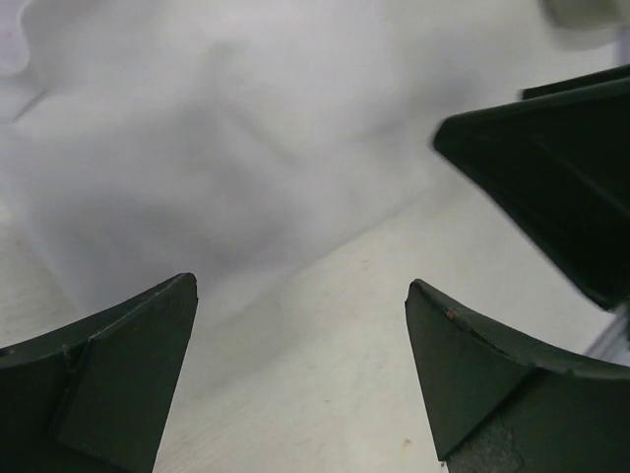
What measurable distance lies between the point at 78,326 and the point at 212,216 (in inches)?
4.65

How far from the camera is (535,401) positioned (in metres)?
0.062

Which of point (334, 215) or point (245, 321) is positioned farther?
point (334, 215)

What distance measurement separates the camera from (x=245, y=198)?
0.709 feet

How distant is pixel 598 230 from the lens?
10.7cm

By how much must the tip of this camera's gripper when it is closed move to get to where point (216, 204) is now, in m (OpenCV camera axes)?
(-0.047, -0.037, 0.057)

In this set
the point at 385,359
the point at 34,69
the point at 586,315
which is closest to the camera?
the point at 34,69

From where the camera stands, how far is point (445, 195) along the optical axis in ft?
1.031

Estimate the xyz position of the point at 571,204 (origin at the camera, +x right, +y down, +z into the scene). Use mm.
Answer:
(75, -11, 111)

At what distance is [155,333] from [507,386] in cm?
9.2

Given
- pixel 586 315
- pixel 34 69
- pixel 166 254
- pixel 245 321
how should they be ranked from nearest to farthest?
1. pixel 34 69
2. pixel 166 254
3. pixel 245 321
4. pixel 586 315

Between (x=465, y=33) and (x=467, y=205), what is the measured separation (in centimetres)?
13.7

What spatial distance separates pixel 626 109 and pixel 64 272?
0.211 meters

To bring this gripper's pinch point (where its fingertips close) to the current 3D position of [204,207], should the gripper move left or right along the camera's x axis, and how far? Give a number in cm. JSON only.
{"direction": "left", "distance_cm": 5.2}

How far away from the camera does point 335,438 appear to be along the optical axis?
0.279m

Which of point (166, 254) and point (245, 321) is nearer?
point (166, 254)

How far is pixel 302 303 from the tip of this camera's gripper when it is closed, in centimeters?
10.1

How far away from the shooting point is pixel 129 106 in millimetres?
178

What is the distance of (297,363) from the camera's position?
25.1cm

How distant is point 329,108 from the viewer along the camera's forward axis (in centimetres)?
24.0

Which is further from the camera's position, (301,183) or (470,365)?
(301,183)

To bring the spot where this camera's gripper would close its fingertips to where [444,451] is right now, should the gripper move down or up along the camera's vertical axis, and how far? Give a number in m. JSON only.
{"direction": "down", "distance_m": 0.040}

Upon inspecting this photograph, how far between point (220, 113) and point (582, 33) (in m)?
0.428

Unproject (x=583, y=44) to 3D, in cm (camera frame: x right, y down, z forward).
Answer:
(29.3, -21.2, 41.5)

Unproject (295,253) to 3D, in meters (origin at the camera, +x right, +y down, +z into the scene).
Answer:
(-0.011, 0.008, 0.240)

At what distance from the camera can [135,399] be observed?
0.329 feet

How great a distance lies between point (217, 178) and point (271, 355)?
11.1 centimetres
